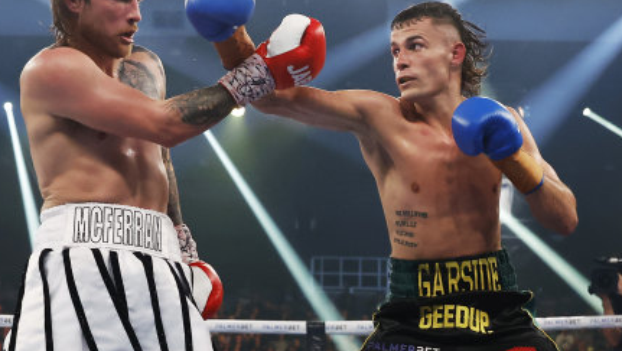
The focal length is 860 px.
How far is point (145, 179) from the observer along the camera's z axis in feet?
6.42

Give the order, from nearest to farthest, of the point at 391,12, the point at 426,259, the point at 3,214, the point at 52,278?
the point at 52,278
the point at 426,259
the point at 391,12
the point at 3,214

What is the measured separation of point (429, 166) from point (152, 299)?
3.01 ft

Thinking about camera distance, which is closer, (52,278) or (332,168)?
(52,278)

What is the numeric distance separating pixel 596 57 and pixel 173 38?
5.08 m

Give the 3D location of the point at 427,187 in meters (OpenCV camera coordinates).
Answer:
(0.32, 0.03, 2.37)

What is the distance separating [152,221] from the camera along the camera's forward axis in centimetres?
193

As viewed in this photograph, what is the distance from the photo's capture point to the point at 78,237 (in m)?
1.84

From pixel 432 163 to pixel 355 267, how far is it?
1065 cm

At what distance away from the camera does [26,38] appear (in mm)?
10291

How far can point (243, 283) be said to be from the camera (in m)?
13.0

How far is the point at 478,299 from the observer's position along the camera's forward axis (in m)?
2.28

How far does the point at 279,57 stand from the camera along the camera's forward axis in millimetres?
2069

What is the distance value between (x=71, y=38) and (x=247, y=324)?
1880 mm

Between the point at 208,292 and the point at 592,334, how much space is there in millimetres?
8219

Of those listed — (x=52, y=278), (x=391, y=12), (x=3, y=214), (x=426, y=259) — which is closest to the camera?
(x=52, y=278)

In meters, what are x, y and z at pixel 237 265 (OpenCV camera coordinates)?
(-1.10, 1.34, 12.96)

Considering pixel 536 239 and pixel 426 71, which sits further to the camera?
pixel 536 239

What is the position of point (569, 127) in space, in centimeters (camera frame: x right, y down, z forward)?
(347, -64, 1165)

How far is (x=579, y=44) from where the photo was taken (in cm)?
1042

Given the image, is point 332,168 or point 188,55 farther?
point 332,168

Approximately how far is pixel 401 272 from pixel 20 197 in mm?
10846

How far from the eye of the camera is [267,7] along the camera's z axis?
9.85 meters
